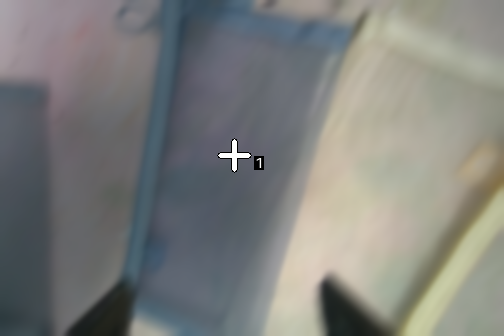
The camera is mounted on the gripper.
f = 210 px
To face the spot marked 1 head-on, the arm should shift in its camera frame up.
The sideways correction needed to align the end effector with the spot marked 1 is 0.2 inches to the right.
